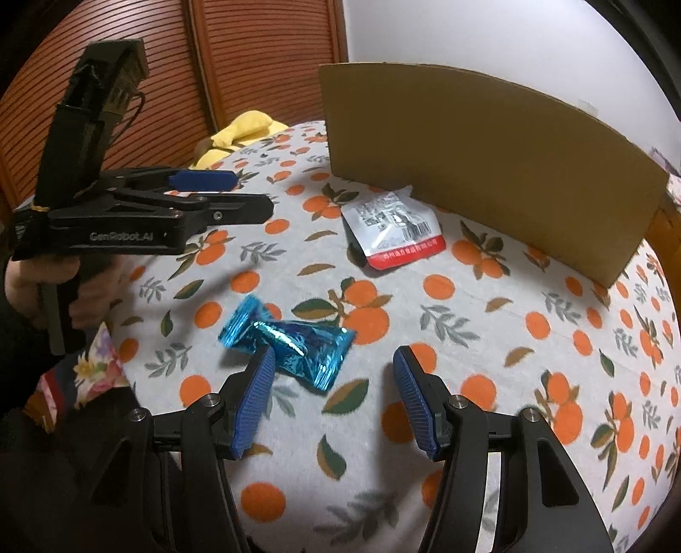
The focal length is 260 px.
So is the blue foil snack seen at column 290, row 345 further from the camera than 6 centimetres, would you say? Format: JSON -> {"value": true}
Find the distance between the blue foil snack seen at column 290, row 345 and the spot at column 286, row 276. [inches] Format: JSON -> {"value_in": 2.4}
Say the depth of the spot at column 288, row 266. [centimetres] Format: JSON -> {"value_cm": 17.8}
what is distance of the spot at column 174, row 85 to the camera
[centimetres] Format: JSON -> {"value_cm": 50.3}
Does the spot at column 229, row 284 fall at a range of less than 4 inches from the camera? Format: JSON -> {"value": false}
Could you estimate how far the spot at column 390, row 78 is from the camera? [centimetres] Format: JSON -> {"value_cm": 15.0}
